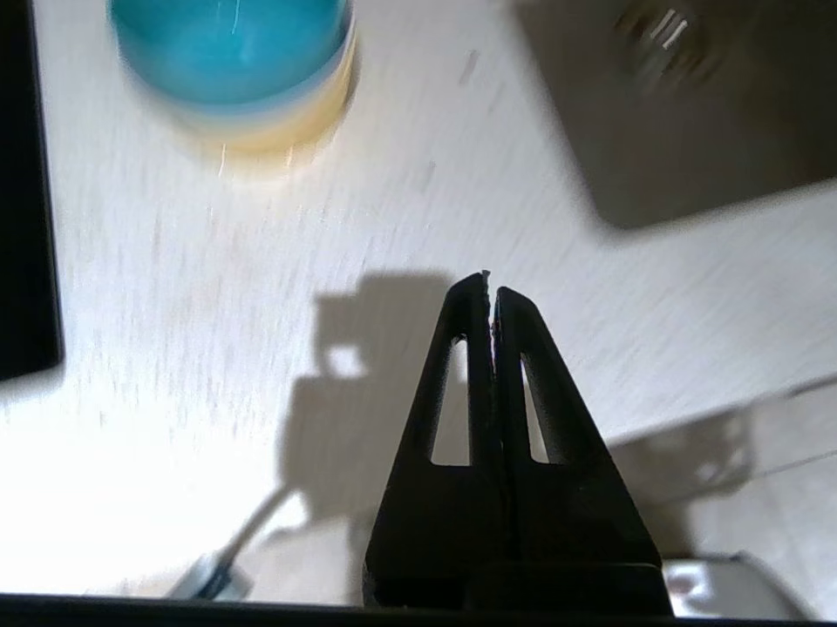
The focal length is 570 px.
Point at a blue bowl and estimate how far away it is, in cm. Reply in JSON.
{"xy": [217, 50], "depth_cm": 26.2}
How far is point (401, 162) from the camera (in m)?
0.334
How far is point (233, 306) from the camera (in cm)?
30.6
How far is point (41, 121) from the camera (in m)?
0.339
